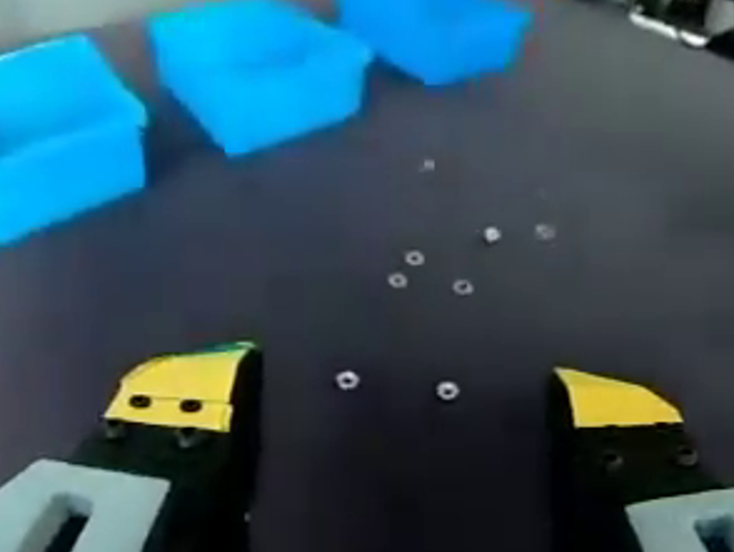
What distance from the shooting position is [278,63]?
1.419 ft

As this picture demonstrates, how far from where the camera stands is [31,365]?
0.210 m

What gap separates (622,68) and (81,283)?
0.541 meters

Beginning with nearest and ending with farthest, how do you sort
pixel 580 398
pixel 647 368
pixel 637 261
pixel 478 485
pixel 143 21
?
pixel 580 398, pixel 478 485, pixel 647 368, pixel 637 261, pixel 143 21

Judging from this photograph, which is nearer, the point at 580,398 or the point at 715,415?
the point at 580,398

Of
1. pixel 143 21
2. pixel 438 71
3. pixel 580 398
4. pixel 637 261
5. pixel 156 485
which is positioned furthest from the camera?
pixel 143 21

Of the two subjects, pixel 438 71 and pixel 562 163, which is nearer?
pixel 562 163

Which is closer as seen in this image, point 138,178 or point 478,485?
point 478,485

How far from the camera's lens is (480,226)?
30.2cm

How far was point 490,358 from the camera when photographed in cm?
23.7

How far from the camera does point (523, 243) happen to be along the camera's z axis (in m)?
0.293

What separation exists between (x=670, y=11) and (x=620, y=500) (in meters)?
0.802

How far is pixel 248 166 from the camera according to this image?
0.332 meters

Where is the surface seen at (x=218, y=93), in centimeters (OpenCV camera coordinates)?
(-9.4, -10.9, 30.7)

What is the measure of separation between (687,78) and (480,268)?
0.422 metres

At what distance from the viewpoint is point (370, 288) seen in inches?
10.42

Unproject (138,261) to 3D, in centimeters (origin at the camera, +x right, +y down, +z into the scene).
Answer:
(-12.1, -0.3, 26.6)

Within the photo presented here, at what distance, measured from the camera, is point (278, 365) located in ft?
0.754

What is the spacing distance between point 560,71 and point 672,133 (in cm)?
13.9

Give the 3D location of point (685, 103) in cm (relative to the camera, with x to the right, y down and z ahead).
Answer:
(32.1, -15.6, 44.3)

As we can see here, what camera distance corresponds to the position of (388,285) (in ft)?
0.877

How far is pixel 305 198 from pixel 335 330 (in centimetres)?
10.1

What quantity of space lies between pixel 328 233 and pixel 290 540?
0.554 feet
